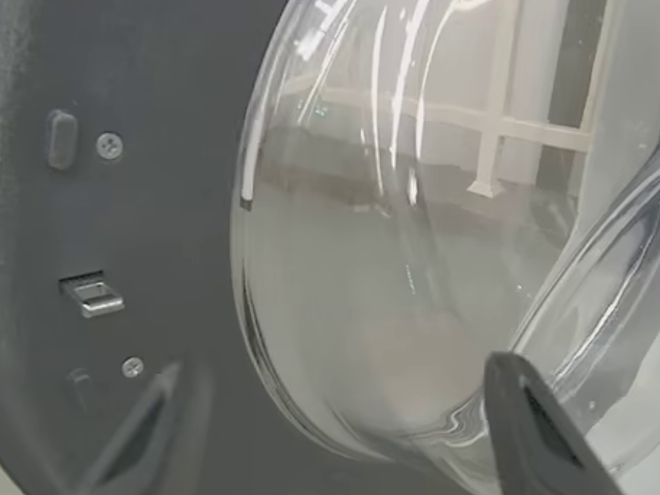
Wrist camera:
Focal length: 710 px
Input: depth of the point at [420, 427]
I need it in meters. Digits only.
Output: 0.255
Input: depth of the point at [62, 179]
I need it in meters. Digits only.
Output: 0.181
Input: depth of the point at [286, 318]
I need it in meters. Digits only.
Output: 0.241
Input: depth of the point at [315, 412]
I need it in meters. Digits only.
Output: 0.251
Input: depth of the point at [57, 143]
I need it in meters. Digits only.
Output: 0.175
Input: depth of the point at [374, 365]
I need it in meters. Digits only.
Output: 0.248
